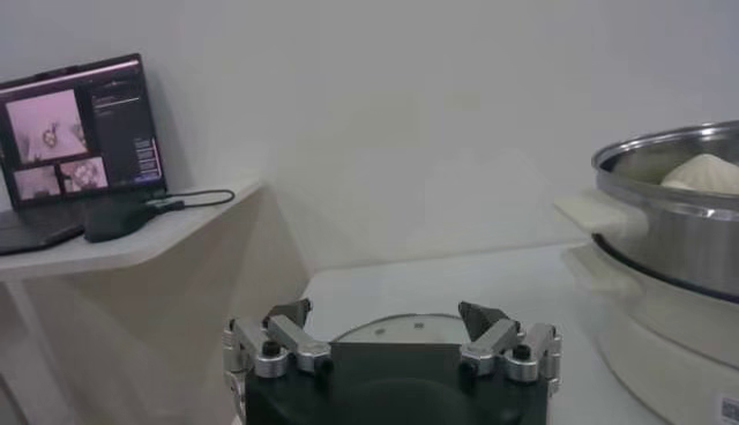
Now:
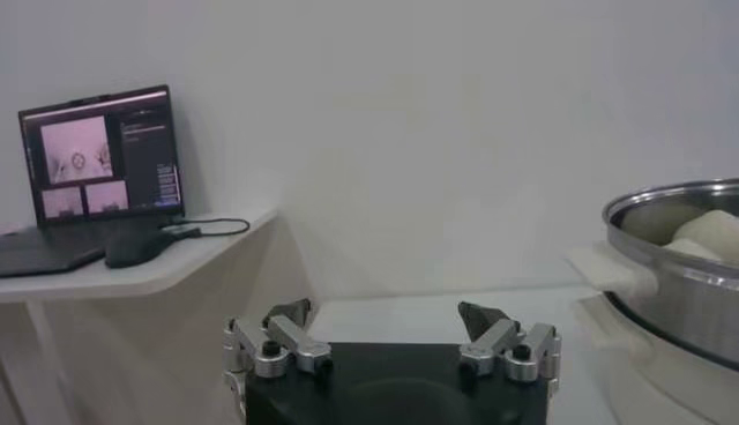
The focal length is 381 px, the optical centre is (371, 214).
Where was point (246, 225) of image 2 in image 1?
[231, 195]
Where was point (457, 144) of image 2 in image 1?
[443, 104]
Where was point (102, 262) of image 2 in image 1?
[82, 238]
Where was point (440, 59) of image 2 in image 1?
[423, 15]
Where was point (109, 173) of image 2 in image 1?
[83, 150]
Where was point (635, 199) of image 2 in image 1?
[625, 147]
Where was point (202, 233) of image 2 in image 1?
[186, 205]
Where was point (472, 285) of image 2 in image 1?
[463, 247]
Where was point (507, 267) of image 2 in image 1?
[497, 227]
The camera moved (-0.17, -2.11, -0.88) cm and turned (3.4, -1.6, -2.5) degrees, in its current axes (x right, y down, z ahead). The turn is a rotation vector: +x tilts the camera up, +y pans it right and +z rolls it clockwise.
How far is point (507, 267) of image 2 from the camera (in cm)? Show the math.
In image 1: (497, 227)
Lens distortion: small
With the camera's turn undone = (497, 227) rotated by (-3.4, 1.6, 2.5) degrees = (508, 256)
Disparity in y = 256 - 267 = -11 px
Pixels from centre = 256 - 214 = 42 px
Depth = (focal length * move down - pixels from centre * move ahead) / disparity = (381 * (-2.11) - 42 * (-0.88)) / (-11) = (-803.91 - (-36.96)) / (-11) = -766.95 / (-11) = 69.7 cm
